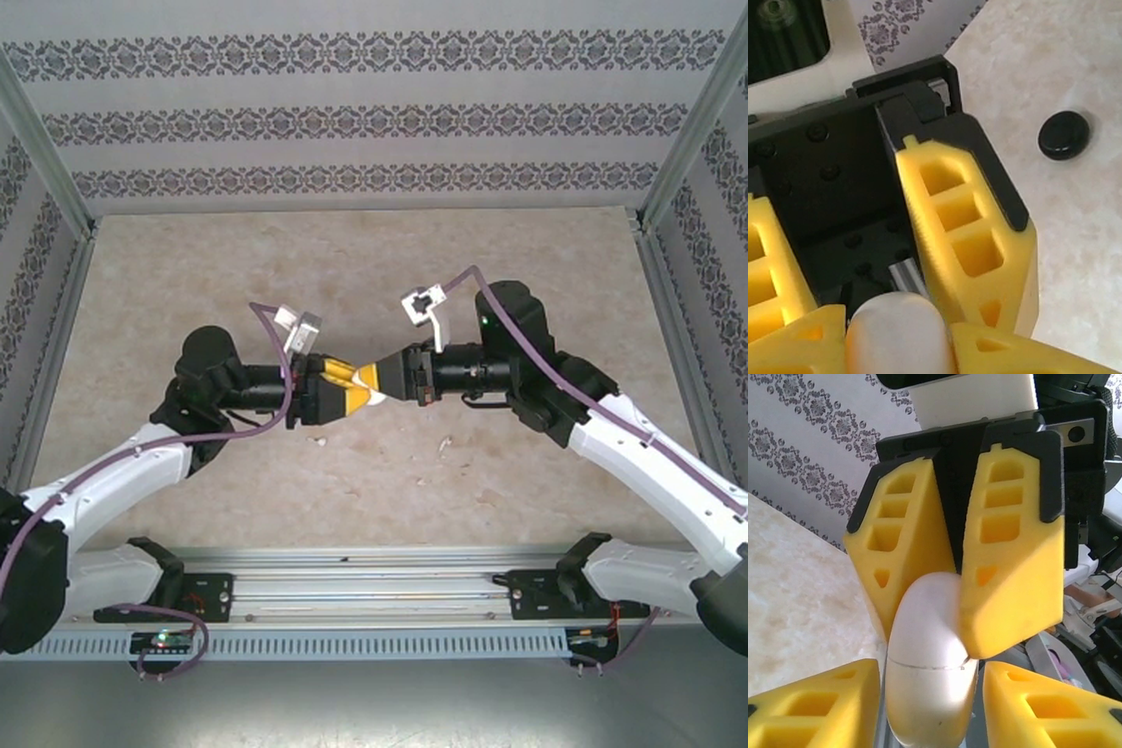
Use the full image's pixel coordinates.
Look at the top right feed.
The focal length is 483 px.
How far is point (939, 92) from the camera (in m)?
0.16
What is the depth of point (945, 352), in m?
0.07
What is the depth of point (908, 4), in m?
0.71
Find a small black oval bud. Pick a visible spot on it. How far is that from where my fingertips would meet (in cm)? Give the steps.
Where the fingertips would meet: at (909, 339), depth ≈ 9.3 cm
Small black oval bud: at (1063, 135), depth ≈ 44.2 cm
Forward = object depth - fingertip depth = 44.2 - 9.3 = 34.9 cm
Right of the fingertips ≈ 14.5 cm
Down from the fingertips ≈ -5.6 cm
Distance = √(forward² + right² + down²) = √(34.9² + 14.5² + (-5.6)²) = 38.2 cm
